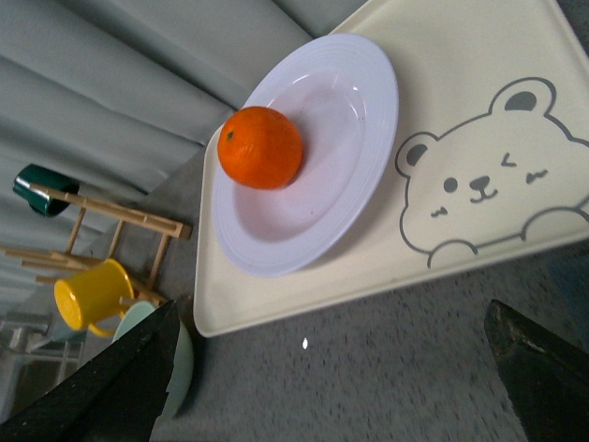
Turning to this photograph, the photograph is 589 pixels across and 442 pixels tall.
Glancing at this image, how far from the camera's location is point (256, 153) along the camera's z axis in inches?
12.47

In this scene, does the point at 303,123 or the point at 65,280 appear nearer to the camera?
the point at 303,123

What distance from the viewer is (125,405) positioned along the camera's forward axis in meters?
0.07

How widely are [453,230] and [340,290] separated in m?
0.09

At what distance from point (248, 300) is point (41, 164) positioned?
1.500ft

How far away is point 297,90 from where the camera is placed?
15.41 inches

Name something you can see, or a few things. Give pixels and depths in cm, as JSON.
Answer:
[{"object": "orange", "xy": [259, 147], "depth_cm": 31.6}, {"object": "pale plate", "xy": [349, 139], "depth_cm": 32.1}, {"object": "yellow mug", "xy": [92, 294], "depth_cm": 46.6}, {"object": "grey desk", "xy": [387, 372], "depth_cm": 23.6}, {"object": "beige bear tray", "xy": [480, 110], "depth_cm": 24.0}]

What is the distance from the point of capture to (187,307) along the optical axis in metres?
0.44

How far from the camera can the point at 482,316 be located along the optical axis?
20.3 cm

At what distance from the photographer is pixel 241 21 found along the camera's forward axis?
36.0 centimetres

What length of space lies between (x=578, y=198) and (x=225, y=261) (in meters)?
0.32

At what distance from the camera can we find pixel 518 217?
20.3 centimetres

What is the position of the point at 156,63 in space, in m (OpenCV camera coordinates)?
(-0.157, -0.180, 0.425)

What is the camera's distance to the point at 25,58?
0.37 metres

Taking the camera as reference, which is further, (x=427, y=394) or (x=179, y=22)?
(x=179, y=22)

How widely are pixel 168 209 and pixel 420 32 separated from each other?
16.68 inches

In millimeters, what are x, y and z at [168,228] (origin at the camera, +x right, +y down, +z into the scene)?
(-167, 9, 492)

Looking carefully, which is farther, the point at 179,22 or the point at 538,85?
the point at 179,22
